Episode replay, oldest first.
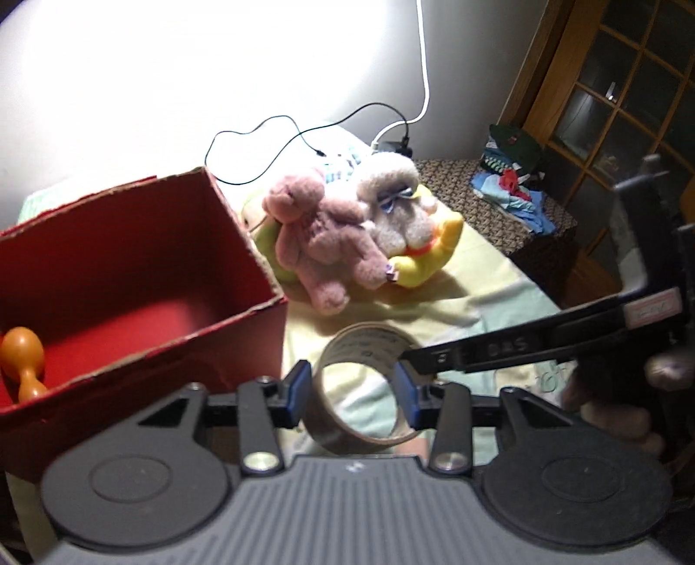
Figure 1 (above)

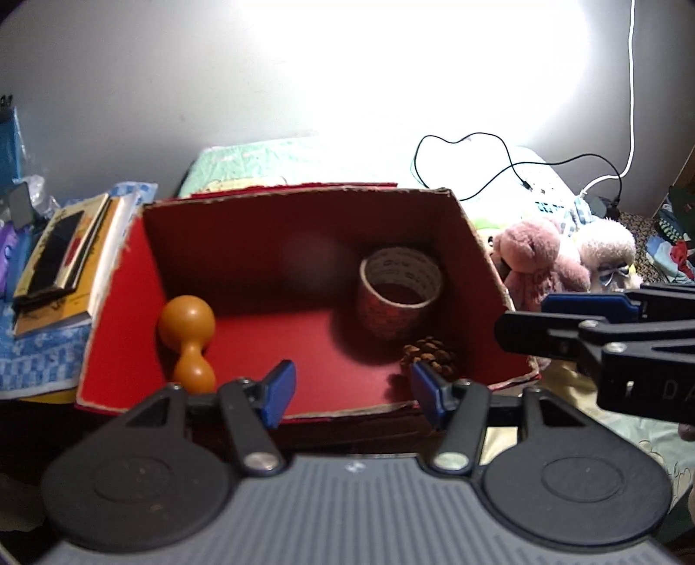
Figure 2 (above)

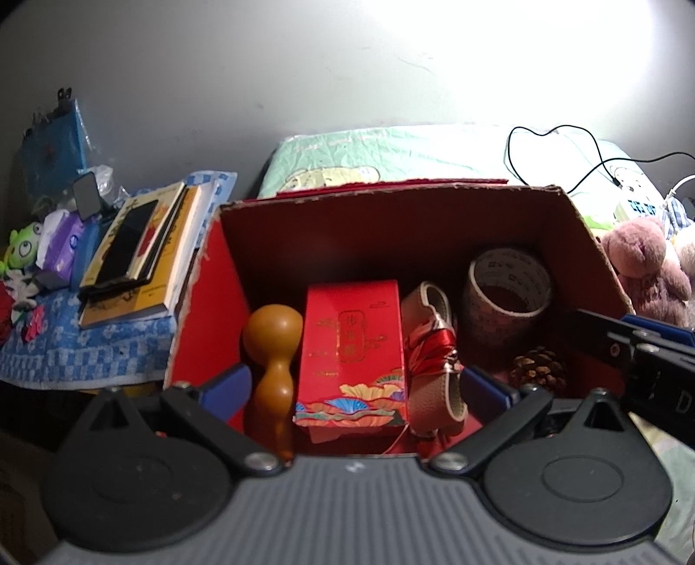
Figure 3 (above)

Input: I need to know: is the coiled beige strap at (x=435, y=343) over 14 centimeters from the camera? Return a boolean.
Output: true
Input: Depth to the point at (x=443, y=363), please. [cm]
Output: Looking through the camera, the point at (x=443, y=363) is about 23.2 centimeters away.
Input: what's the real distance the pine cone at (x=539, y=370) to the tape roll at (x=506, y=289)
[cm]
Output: distance from the pine cone at (x=539, y=370) to the tape roll at (x=506, y=289) is roughly 12.2 centimeters
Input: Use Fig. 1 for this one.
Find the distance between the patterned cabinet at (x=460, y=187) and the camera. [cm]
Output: In camera coordinates, the patterned cabinet at (x=460, y=187) has a depth of 98.0 centimeters.
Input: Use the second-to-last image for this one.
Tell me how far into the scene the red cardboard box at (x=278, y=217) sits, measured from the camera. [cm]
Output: The range from the camera to the red cardboard box at (x=278, y=217) is 27.0 centimeters.
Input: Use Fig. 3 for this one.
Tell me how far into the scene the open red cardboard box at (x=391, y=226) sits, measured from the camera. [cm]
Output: Looking through the camera, the open red cardboard box at (x=391, y=226) is about 25.8 centimeters away.
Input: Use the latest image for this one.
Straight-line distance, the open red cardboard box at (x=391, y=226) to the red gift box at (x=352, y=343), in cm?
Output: The estimated distance from the red gift box at (x=352, y=343) to the open red cardboard box at (x=391, y=226) is 9.9 centimeters.
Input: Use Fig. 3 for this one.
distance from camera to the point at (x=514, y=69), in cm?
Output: The point at (x=514, y=69) sits 44.3 centimeters from the camera.
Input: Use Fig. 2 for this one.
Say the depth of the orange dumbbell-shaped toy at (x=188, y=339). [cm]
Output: In camera coordinates, the orange dumbbell-shaped toy at (x=188, y=339) has a depth of 25.6 centimeters.
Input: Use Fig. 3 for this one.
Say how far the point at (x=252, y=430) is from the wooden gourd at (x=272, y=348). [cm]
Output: The wooden gourd at (x=272, y=348) lies at a distance from the point at (x=252, y=430) of about 7.4 centimeters.
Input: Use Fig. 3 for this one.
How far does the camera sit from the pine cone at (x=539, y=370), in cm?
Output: The distance between the lens and the pine cone at (x=539, y=370) is 21.5 centimeters.
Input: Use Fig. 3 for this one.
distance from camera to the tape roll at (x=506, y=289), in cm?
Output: Seen from the camera, the tape roll at (x=506, y=289) lies at a depth of 31.9 centimeters.
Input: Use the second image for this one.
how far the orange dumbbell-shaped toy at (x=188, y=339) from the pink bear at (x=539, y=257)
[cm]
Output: The straight-line distance between the orange dumbbell-shaped toy at (x=188, y=339) and the pink bear at (x=539, y=257) is 32.8 centimeters.
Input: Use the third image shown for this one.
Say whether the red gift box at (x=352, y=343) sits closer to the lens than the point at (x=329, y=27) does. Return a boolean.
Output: true
